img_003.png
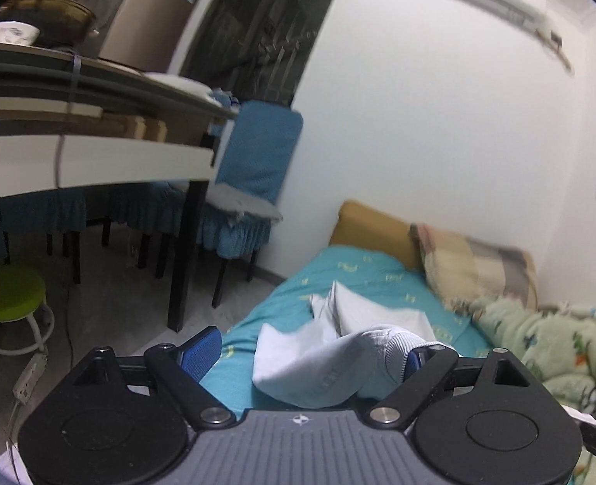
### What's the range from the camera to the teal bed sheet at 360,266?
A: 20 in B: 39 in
B

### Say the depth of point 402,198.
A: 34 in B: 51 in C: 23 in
B

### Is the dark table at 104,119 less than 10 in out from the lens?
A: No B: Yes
A

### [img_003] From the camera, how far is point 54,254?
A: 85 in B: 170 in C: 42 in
C

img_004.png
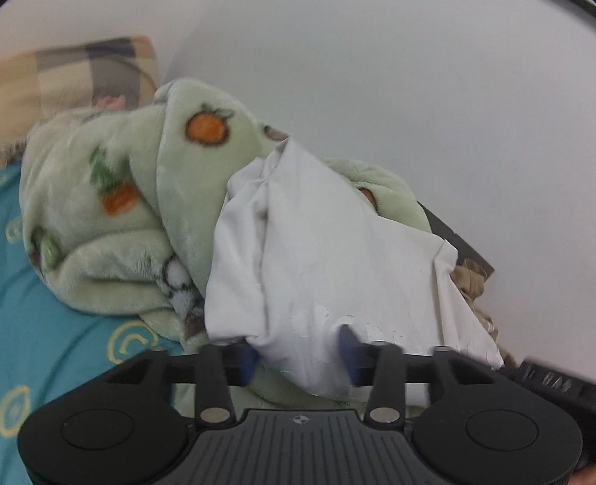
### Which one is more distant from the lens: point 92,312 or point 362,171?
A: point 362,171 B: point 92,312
A

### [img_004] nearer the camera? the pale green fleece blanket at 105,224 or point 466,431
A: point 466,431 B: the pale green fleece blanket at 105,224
A

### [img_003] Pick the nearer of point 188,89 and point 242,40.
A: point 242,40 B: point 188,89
B

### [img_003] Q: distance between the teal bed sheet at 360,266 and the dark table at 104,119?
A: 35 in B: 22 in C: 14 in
A

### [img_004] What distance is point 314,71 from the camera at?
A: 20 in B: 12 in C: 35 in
A

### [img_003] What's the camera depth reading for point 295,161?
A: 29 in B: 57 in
B

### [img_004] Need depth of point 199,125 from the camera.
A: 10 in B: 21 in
A

